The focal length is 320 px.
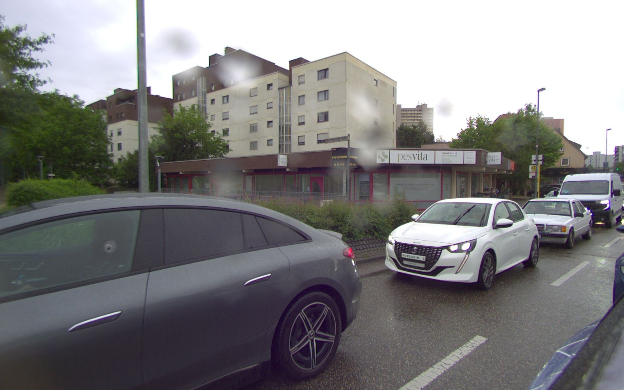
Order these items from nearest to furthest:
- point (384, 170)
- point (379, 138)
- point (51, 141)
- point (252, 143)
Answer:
point (384, 170) < point (51, 141) < point (379, 138) < point (252, 143)

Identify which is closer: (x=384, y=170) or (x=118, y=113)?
(x=384, y=170)

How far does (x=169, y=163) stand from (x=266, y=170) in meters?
13.9

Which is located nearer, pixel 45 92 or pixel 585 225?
pixel 45 92

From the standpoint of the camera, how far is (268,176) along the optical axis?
1096 inches

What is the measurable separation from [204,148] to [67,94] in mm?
37851

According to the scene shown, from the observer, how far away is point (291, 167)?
81.2 feet

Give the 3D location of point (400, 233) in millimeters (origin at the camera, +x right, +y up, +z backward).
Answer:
(1661, -725, -5782)

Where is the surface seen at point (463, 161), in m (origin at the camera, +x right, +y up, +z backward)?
(10.01, 1.87, -20.75)

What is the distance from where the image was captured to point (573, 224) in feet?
29.6

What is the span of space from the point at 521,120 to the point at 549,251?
127 feet

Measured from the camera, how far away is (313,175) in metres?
27.0

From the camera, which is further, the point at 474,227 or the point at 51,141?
the point at 51,141

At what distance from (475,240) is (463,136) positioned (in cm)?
4479

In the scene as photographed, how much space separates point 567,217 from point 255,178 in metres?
22.9

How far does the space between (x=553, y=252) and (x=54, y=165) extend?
45.6 meters

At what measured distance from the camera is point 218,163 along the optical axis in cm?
2991

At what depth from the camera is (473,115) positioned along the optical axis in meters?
45.0

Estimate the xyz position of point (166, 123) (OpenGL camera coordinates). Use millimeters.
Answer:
(-17357, 8027, -39720)

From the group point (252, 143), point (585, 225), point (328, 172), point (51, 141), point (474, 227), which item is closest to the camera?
point (474, 227)

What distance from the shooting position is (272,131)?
159 feet

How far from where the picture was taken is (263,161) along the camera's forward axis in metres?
26.2

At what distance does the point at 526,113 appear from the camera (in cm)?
4166
